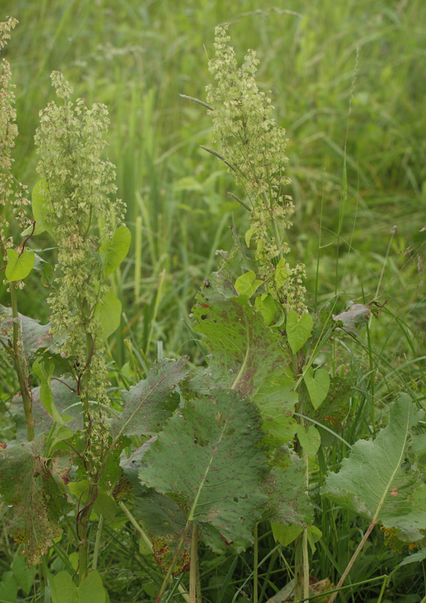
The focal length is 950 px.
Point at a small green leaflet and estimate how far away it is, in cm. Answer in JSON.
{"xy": [41, 207], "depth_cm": 107.5}
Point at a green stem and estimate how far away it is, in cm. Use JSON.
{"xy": [22, 366], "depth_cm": 117.3}
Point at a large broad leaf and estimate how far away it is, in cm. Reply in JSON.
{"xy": [246, 354], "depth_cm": 107.5}
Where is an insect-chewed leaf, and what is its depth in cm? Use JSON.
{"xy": [211, 466], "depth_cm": 102.8}
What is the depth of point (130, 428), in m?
1.101
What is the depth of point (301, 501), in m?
1.062
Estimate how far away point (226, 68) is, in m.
1.087
